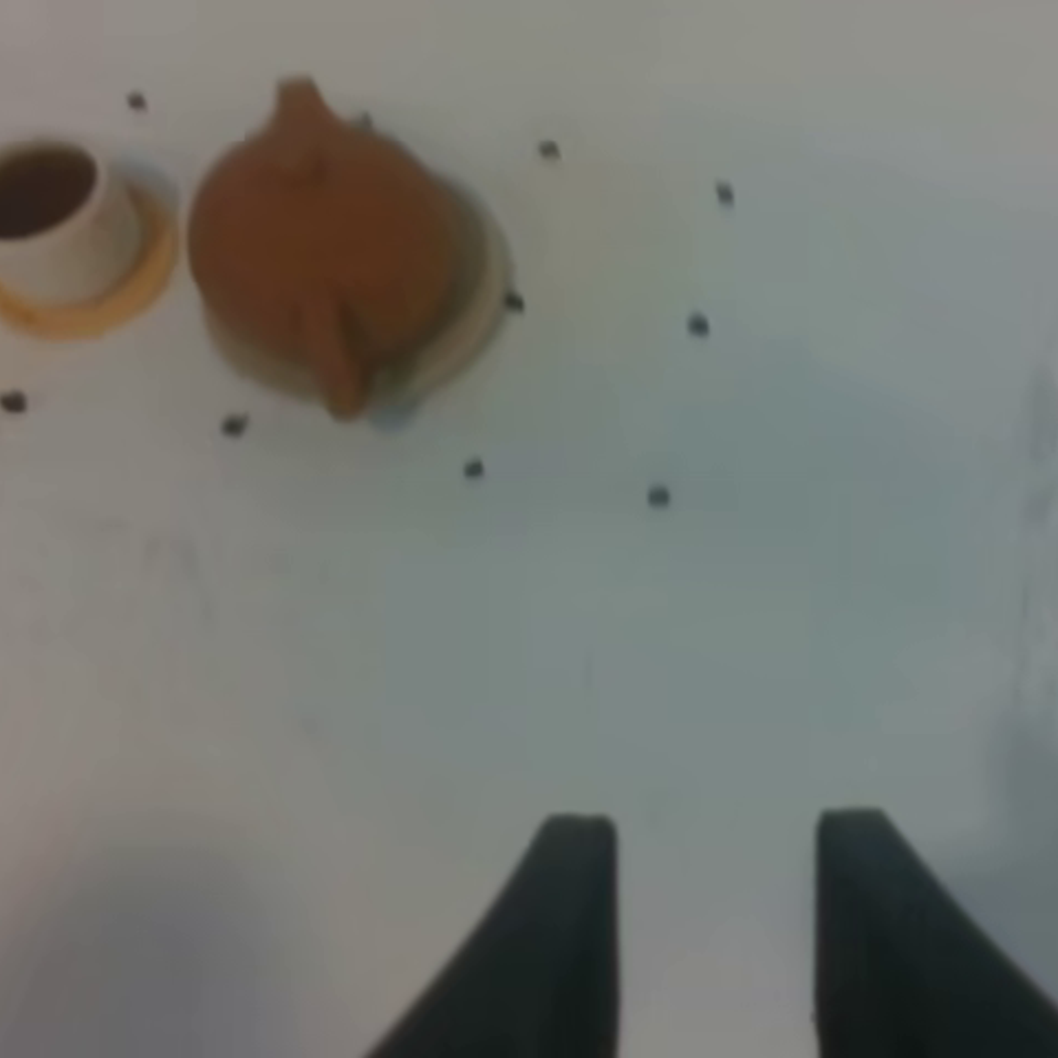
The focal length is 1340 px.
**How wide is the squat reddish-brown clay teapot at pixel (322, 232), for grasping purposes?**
8.8 cm

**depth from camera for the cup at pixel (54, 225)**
49.5 cm

